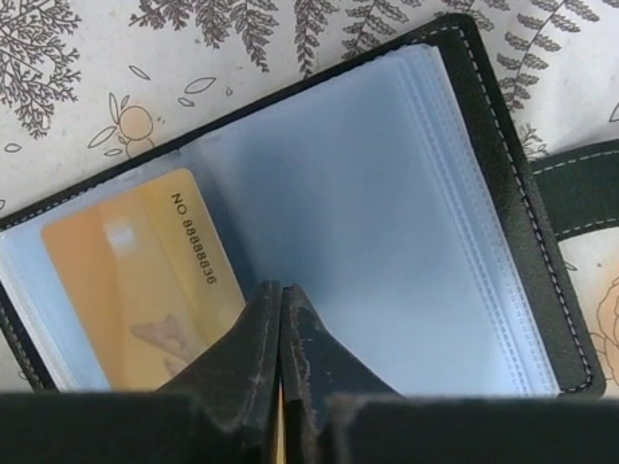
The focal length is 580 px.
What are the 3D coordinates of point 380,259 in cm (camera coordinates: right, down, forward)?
(1.8, 0.7, 14.6)

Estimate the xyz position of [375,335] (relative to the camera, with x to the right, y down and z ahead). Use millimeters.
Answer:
(17, 27, 151)

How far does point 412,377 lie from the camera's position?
153 millimetres

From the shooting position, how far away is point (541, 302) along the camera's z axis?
0.15 metres

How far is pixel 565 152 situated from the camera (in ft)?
0.48

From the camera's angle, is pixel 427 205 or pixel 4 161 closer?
pixel 427 205

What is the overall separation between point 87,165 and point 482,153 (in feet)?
0.36

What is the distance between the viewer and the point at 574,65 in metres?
0.14

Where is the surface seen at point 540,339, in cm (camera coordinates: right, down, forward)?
(5.8, 2.7, 14.8)

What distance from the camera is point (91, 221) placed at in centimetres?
14.8

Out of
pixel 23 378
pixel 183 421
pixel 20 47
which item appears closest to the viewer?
pixel 183 421

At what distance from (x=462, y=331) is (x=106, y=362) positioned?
96 mm

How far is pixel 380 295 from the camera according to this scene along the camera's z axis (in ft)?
0.49

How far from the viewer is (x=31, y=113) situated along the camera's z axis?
0.17 meters

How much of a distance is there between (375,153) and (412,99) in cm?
1.5

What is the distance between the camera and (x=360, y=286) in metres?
0.15

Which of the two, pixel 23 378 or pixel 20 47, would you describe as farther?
pixel 23 378

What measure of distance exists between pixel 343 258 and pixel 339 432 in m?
0.11

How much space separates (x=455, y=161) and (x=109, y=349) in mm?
104

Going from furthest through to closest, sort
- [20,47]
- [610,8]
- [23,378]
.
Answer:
1. [23,378]
2. [20,47]
3. [610,8]

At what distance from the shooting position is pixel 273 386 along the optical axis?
0.279 ft

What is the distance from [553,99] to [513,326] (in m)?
0.06
